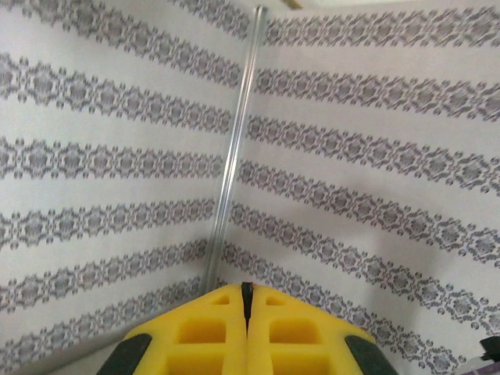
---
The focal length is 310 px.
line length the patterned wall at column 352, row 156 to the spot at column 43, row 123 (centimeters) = 65.1
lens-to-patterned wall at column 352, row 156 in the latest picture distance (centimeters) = 74.0
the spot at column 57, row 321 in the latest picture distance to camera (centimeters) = 67.1
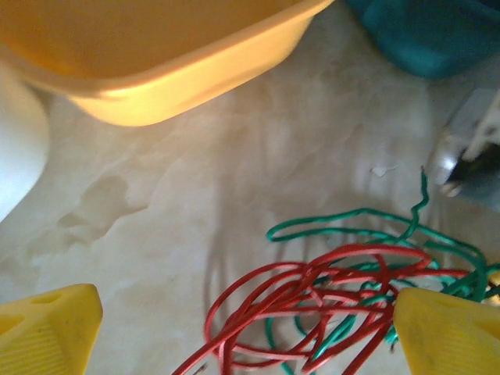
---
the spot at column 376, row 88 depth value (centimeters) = 19.3
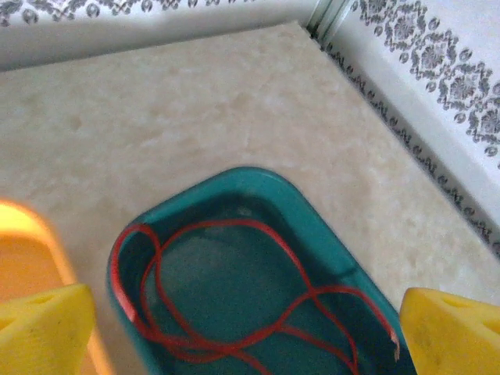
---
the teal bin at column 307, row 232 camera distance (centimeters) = 26.6
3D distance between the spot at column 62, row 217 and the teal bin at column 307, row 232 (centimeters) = 21.1
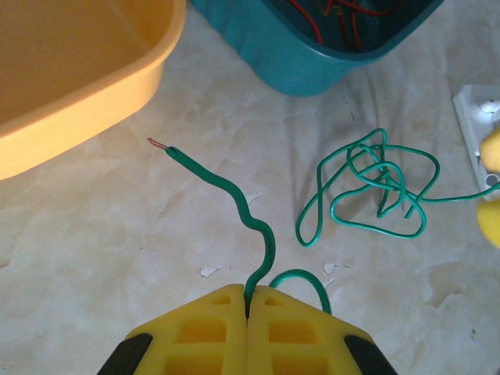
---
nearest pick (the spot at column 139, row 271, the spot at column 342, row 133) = spot at column 139, row 271
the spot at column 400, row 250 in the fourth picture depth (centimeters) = 22.6
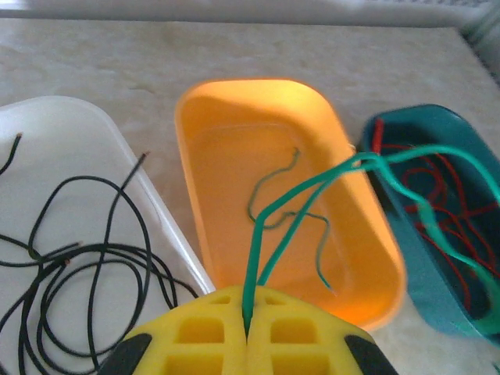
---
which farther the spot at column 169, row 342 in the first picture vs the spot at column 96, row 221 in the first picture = spot at column 96, row 221 in the first picture
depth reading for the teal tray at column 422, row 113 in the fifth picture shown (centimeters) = 35.7
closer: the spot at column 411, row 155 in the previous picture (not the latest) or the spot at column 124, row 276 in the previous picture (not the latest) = spot at column 124, row 276 in the previous picture (not the latest)
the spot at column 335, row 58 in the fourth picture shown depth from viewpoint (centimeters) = 16.5
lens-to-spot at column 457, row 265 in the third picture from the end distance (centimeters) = 35.7
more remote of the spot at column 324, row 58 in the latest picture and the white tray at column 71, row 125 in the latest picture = spot at column 324, row 58 in the latest picture
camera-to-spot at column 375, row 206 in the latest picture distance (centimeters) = 27.3
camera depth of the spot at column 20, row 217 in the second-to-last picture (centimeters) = 16.4
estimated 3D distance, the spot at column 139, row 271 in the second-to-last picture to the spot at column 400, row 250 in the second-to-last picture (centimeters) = 18.2
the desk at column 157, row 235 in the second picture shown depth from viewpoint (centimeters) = 16.3
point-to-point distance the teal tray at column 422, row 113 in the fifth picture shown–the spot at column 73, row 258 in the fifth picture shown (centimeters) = 39.3
